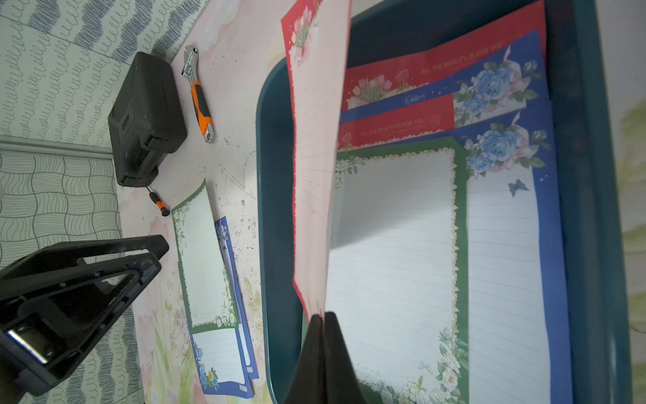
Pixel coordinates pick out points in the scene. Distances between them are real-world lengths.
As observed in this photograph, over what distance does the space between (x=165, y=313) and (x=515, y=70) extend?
28.19 inches

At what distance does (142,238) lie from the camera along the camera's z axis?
0.194 metres

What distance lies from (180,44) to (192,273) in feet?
1.562

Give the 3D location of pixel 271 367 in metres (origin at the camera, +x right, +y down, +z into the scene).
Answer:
(-0.051, 0.169, 0.241)

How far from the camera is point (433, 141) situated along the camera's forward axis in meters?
0.200

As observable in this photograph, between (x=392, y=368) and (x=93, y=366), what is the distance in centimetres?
79.8

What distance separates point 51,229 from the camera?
0.618 metres

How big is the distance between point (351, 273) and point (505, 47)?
8.69 inches

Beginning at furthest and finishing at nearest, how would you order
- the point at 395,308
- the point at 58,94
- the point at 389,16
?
the point at 58,94, the point at 395,308, the point at 389,16

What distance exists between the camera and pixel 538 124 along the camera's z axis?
0.492ft

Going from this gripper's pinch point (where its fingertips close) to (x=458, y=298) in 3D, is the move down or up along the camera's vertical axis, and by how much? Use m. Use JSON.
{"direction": "down", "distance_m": 0.029}

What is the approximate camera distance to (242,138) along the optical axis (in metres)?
0.374

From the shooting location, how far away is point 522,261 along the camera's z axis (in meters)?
0.160

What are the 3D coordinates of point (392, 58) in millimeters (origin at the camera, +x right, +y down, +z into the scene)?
(69, -123, 216)

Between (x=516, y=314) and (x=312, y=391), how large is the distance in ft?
0.590

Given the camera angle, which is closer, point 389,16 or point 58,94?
point 389,16

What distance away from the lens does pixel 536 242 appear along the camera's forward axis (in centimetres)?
15.3

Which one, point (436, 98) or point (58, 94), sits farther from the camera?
point (58, 94)

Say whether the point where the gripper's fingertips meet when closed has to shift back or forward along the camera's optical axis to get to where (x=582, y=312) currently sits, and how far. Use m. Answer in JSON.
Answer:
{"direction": "forward", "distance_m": 0.033}

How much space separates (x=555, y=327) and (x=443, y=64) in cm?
19.6

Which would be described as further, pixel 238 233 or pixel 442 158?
pixel 238 233

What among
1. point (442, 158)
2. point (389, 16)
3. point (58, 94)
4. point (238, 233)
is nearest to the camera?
point (389, 16)

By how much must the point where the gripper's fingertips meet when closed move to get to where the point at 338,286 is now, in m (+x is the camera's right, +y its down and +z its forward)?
(0.021, 0.045, 0.167)

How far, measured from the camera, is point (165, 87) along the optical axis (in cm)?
46.9

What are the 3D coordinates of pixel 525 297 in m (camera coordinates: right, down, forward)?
(0.145, 0.066, 0.159)

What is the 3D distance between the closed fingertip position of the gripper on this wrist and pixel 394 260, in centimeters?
14.9

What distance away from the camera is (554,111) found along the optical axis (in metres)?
0.142
